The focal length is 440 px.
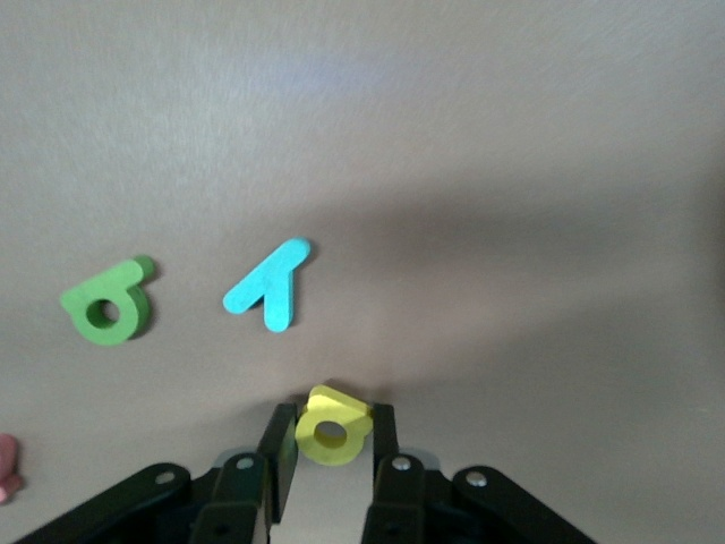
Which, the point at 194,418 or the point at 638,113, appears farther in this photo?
the point at 194,418

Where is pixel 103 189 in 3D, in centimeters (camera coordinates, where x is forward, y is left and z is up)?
(14.9, 9.0, 2.9)

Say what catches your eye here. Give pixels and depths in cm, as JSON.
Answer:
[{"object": "yellow rounded letter", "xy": [332, 426], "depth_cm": 16.5}, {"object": "green rounded letter", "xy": [110, 304], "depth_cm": 15.7}]

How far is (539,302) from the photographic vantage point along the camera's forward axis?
0.511 ft

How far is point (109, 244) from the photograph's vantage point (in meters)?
0.153

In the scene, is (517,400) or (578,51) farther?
(517,400)

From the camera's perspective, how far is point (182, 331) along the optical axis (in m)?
0.160

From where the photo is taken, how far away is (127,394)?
0.166 m

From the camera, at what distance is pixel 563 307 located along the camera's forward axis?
0.156 meters

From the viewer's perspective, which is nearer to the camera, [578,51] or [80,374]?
[578,51]

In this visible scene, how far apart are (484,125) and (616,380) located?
0.105 meters

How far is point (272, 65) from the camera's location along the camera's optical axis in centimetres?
14.0

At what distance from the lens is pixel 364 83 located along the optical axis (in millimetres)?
141

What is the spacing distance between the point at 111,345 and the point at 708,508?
0.776 ft

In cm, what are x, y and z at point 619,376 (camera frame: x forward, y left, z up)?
(16.1, -9.4, -3.8)

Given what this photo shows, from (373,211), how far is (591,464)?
0.130m

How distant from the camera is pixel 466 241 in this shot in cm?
15.1

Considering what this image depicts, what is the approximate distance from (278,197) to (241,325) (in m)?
0.048
